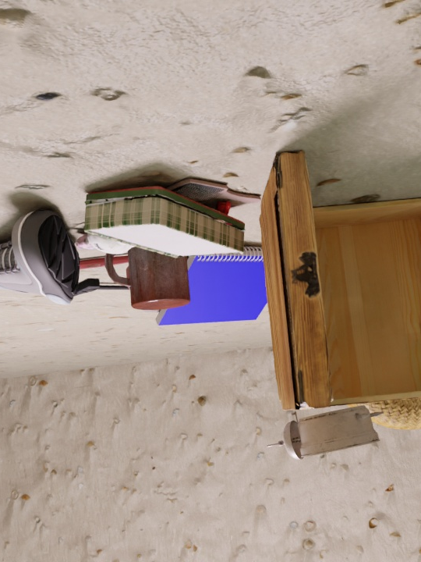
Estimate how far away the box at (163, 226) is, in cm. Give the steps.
Opposite edges: (85, 217), (244, 225)
Physical size across the line of sight ≈ 19.7 cm
Size in the image = sqrt((244 - 85)^2 + (225 - 217)^2) = 159 px
Focal length ≈ 720 px
Distance = focal length * physical size / size in the image = 720 * 19.7 / 159 = 89.2 cm
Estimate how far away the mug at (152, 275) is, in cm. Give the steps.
Opposite edges: (105, 268), (188, 268)
Physical size across the line of sight ≈ 12.1 cm
Size in the image = 188 - 105 = 83 px
Distance = focal length * physical size / size in the image = 720 * 12.1 / 83 = 105.0 cm
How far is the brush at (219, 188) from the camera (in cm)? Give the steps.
Opposite edges: (168, 187), (260, 199)
Physical size across the line of sight ≈ 11.3 cm
Size in the image = sqrt((260 - 168)^2 + (199 - 187)^2) = 93 px
Distance = focal length * physical size / size in the image = 720 * 11.3 / 93 = 87.5 cm
